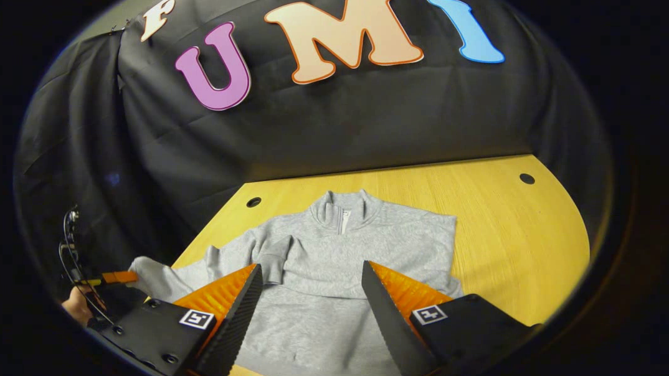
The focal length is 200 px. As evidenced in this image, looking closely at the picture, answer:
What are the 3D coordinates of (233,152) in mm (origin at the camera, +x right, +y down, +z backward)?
(-376, -153, -670)

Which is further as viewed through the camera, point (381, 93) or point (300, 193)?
point (300, 193)

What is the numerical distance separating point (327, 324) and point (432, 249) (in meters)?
0.219

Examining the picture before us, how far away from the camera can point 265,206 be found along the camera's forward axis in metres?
0.608

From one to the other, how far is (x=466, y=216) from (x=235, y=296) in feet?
1.416

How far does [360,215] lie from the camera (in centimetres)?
45.1

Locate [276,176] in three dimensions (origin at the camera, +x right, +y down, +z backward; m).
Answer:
(-0.213, -0.048, -0.712)

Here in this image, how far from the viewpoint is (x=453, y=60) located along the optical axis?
0.361 meters

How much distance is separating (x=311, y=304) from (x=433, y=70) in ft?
2.184

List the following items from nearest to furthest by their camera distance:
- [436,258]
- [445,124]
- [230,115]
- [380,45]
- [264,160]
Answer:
[436,258] < [380,45] < [445,124] < [230,115] < [264,160]

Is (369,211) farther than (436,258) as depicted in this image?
Yes

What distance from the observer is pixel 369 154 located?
0.594m

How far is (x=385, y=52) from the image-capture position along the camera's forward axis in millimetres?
400

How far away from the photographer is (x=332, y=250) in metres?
0.393

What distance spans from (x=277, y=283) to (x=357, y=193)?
0.326 meters

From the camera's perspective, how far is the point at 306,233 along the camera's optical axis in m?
0.462

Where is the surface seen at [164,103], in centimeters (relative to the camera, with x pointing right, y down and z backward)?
(-64.2, -37.7, -49.3)

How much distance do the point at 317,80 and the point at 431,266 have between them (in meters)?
0.558

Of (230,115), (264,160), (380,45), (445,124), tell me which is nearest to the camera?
(380,45)

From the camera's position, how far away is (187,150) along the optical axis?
2.042ft

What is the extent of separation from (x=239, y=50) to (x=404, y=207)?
659mm

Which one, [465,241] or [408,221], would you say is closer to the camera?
[465,241]

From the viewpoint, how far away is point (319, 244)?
41.2 centimetres
